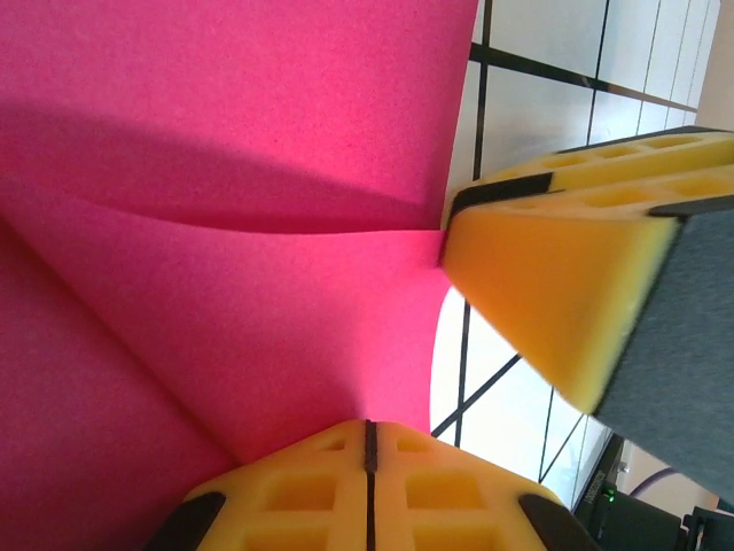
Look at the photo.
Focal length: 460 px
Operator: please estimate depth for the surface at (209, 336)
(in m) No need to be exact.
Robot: 0.06
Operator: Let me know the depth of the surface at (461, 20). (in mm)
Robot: 97
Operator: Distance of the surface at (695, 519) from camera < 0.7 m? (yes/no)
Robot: yes
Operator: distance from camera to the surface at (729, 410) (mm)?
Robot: 70
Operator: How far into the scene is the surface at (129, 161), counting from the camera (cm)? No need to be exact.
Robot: 5
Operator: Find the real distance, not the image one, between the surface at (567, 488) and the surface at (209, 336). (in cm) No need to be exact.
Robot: 33
